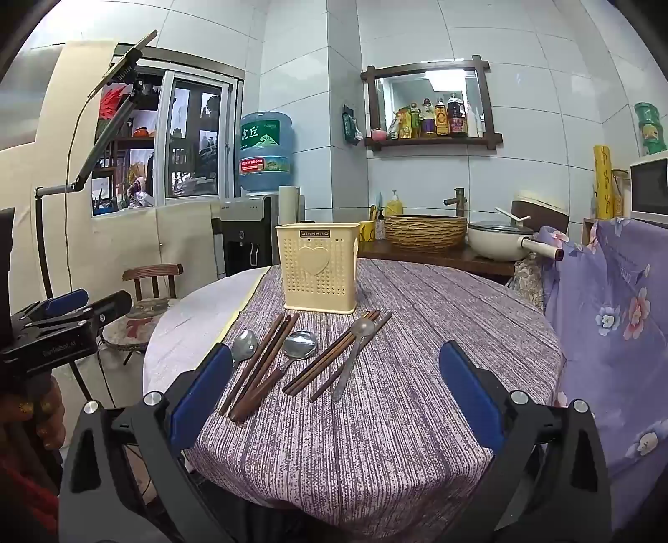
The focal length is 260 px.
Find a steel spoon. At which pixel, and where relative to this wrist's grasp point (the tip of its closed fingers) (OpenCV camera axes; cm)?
(244,346), offset (-12.3, 6.7, 19.6)

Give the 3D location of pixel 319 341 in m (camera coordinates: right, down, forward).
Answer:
(-0.021, 0.102, 0.357)

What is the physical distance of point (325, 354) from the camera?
12.61 inches

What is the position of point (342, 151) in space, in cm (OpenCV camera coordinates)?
(4.0, -58.6, 117.5)

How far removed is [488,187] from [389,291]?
0.989 meters

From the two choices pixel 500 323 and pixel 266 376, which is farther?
pixel 500 323

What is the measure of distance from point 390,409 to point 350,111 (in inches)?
53.33

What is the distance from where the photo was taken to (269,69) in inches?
45.40

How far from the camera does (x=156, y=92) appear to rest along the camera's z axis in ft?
2.693

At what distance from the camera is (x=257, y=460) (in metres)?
0.158

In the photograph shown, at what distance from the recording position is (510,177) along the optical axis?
3.378 feet

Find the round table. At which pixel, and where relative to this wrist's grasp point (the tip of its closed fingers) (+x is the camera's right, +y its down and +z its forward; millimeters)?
(418, 439), offset (71, 109, 49)

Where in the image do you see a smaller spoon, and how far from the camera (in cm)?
(363, 327), 39.0 cm

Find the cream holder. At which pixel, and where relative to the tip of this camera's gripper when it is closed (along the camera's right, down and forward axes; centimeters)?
(320,267), offset (-2.5, -4.1, 31.1)

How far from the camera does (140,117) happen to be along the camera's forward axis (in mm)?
840

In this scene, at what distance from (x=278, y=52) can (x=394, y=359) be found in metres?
1.662

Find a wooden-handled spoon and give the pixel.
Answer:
(299, 346)

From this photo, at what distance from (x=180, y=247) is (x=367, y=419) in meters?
1.112

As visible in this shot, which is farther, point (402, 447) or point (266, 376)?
point (266, 376)

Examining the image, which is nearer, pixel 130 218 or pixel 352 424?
pixel 352 424

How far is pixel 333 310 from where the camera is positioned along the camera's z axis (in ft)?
1.501

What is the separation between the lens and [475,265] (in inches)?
32.67
